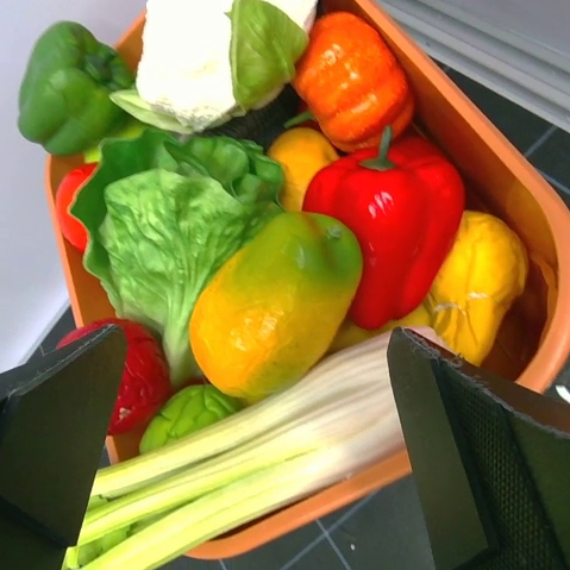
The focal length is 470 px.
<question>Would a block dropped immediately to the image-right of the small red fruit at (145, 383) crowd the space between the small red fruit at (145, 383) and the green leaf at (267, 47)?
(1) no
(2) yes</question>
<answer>(2)</answer>
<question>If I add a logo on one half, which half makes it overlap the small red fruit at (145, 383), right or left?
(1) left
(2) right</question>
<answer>(1)</answer>
